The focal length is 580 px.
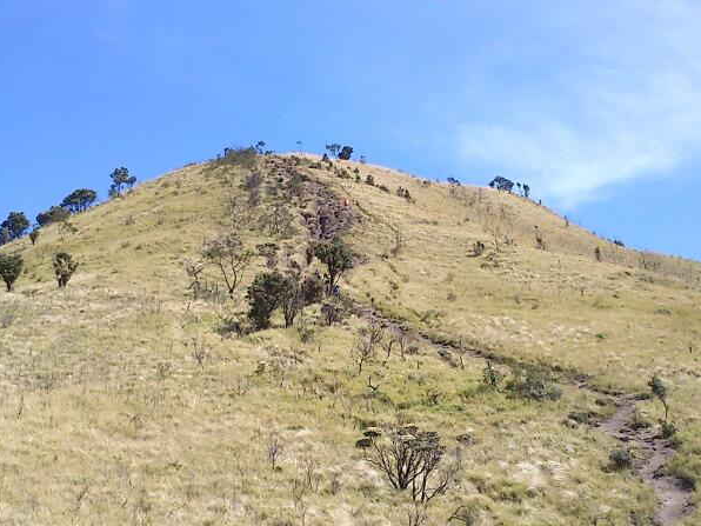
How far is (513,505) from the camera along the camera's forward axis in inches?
670

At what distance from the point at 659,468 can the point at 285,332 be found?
71.3 ft

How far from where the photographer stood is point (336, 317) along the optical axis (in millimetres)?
39444

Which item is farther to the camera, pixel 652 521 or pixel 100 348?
pixel 100 348

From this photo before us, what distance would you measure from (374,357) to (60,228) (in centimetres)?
4727

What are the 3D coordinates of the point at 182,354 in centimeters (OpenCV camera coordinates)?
(-878, 489, 3009)

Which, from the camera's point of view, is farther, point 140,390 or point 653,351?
point 653,351

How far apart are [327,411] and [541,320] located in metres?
24.3

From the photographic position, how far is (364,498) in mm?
17371

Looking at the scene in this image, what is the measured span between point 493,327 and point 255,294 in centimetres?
1731

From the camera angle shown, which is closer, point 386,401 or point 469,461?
point 469,461

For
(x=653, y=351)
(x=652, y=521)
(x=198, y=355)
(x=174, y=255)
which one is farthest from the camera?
(x=174, y=255)

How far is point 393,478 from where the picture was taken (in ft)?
60.4

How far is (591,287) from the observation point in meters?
53.5

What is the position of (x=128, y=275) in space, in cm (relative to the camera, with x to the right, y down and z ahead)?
(-1695, 115, 4452)

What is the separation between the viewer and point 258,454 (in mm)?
19979

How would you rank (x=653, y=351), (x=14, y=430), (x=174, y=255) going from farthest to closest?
(x=174, y=255), (x=653, y=351), (x=14, y=430)

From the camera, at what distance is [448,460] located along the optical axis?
816 inches

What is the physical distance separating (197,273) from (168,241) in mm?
9637

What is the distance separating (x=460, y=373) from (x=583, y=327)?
1534 centimetres

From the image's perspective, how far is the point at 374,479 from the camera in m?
18.7

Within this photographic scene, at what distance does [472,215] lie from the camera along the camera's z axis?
3160 inches

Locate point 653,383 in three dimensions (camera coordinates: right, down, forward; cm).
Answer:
(1495, 600, 2816)
